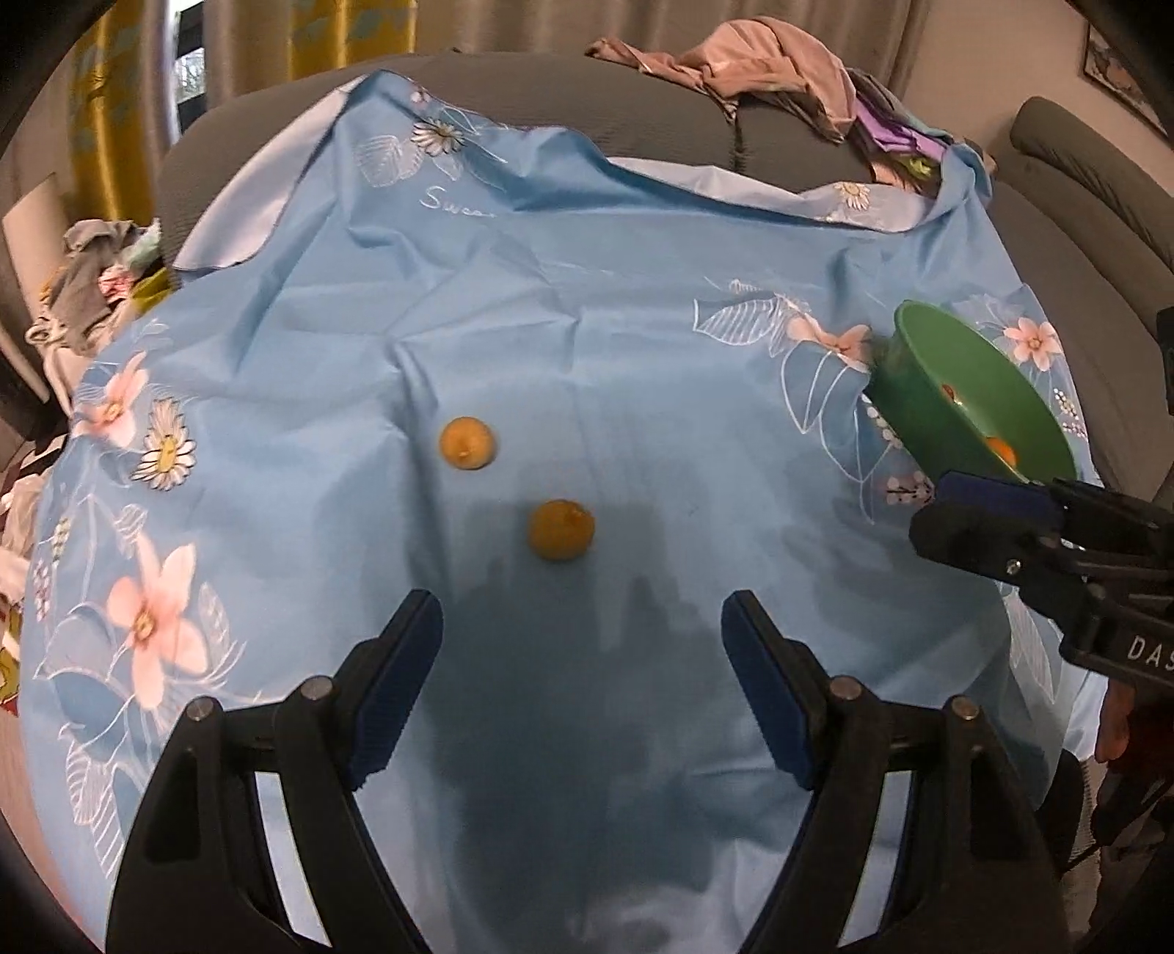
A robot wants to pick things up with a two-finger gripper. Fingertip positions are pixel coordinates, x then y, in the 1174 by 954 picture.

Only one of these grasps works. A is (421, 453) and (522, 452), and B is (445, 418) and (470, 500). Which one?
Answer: B

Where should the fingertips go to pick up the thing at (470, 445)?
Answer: [[467, 414], [483, 498]]

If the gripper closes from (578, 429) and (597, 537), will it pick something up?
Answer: No

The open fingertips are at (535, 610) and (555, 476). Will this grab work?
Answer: Yes

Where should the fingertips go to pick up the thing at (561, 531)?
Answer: [[486, 578], [621, 499]]

